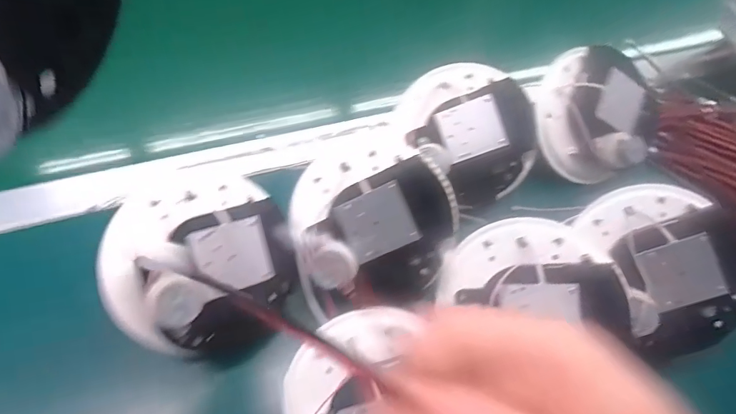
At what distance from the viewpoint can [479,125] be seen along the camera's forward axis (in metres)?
0.361

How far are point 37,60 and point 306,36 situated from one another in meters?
1.146

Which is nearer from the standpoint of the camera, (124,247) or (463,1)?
(124,247)

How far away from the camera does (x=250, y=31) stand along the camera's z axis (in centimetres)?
120.2

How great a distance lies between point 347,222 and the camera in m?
0.311

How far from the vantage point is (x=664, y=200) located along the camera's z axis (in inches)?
12.92

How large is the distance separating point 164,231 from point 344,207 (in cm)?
12.1

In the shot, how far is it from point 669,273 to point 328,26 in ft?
3.509

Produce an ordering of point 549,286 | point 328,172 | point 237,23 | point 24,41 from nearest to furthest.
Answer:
1. point 24,41
2. point 549,286
3. point 328,172
4. point 237,23

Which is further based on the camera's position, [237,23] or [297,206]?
[237,23]

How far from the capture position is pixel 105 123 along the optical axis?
41.87 inches

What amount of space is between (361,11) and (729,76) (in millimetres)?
841

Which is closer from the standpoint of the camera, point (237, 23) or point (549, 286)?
point (549, 286)

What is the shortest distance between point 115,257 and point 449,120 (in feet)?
0.867

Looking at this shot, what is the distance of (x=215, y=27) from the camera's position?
1191 mm

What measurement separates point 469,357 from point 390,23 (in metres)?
1.167

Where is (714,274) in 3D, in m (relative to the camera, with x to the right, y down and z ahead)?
(0.237, 0.046, 0.301)

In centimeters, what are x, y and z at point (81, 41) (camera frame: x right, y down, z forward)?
(-9.0, -5.2, 13.9)

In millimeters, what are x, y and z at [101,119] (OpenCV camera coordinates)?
(-637, -210, 1052)

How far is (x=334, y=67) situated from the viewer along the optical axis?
124.7 cm

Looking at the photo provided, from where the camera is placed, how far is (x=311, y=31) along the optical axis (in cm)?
118.5

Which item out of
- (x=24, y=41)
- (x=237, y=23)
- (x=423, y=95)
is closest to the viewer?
(x=24, y=41)

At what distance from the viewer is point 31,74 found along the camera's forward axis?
0.129 m
